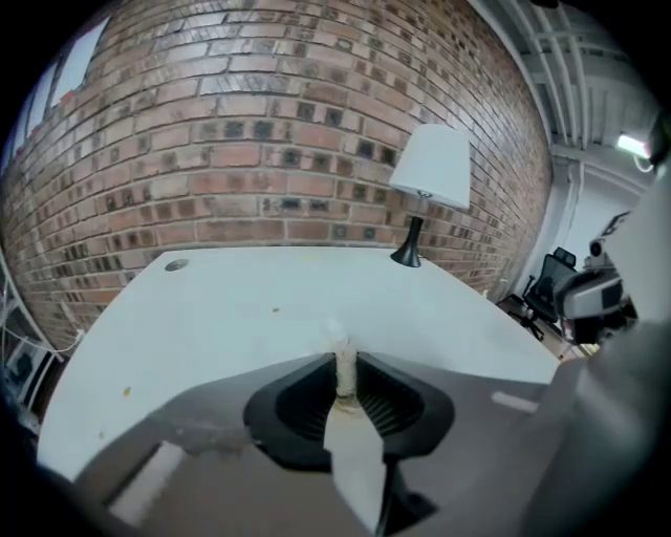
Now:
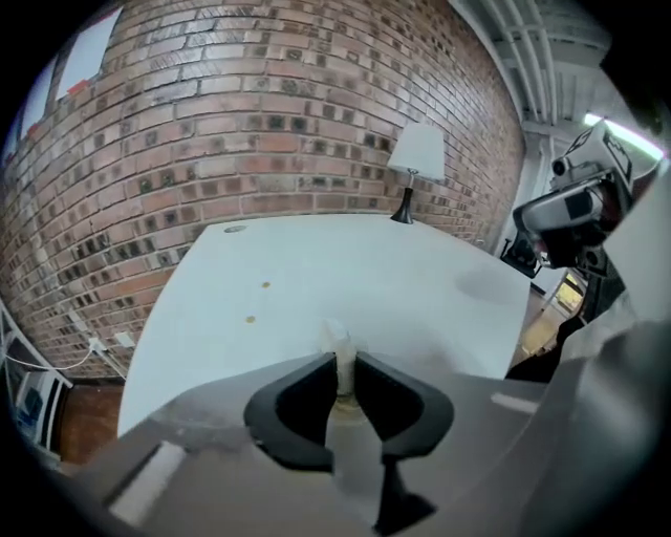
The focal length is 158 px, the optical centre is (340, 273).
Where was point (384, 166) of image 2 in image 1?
[386, 185]
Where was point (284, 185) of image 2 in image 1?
[245, 208]
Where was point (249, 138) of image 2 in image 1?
[201, 152]
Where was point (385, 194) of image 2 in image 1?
[387, 223]
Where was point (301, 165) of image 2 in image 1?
[265, 182]
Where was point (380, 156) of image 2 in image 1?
[380, 172]
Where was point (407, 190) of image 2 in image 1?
[415, 220]
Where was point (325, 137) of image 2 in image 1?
[299, 145]
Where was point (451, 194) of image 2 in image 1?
[475, 224]
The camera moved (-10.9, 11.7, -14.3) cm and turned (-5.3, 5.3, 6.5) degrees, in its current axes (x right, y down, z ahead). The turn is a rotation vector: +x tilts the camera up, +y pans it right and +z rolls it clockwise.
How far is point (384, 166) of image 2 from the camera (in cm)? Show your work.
Match in image 1: (386, 185)
Lens distortion: too large to triangulate
Depth by eye ≈ 55.6 cm
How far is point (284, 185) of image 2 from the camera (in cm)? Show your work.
Match in image 1: (245, 208)
Lens distortion: too large to triangulate
Depth by eye ≈ 44.4 cm
